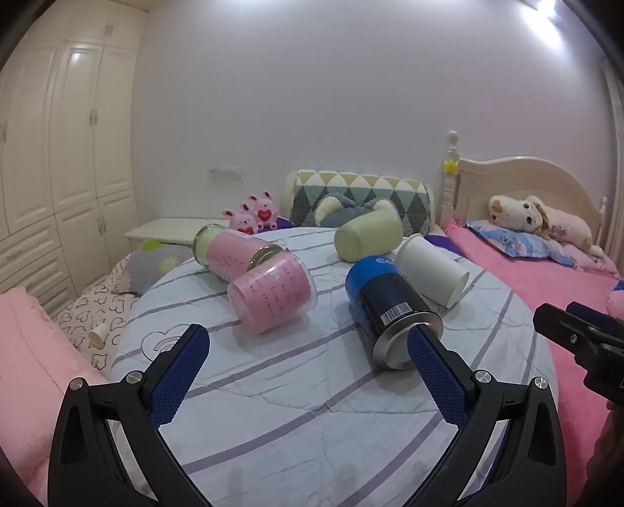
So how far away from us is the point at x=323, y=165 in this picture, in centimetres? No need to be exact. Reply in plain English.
Looking through the camera, the point at x=323, y=165 is about 125 centimetres away.
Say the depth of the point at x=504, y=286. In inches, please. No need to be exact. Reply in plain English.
The distance from the camera to the point at x=504, y=286 is 12 inches.
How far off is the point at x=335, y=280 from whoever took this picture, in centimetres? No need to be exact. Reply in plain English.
The point at x=335, y=280 has a depth from the camera of 33 centimetres.
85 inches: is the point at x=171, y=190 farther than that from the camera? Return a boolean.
false
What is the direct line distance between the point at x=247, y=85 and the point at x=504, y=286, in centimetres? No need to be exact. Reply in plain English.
The distance from the point at x=247, y=85 to the point at x=504, y=286 is 151 centimetres.
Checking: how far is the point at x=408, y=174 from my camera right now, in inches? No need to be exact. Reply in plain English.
Relative to the camera, the point at x=408, y=174 sits at a depth of 46 inches.
